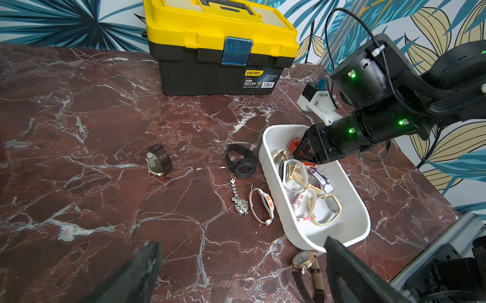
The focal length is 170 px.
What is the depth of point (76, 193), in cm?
26.7
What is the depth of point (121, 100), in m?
0.390
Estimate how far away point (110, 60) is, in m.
0.450
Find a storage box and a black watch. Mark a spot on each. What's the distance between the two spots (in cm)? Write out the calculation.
Storage box: at (223, 46), depth ≈ 36.8 cm
Black watch: at (243, 167), depth ≈ 34.1 cm
Offset in the image plane ≈ 24.7 cm
Depth offset = 36.8 - 34.1 = 2.7 cm
Distance = √(offset in the image plane² + depth offset²) = √(24.7² + 2.7²) = 24.8 cm
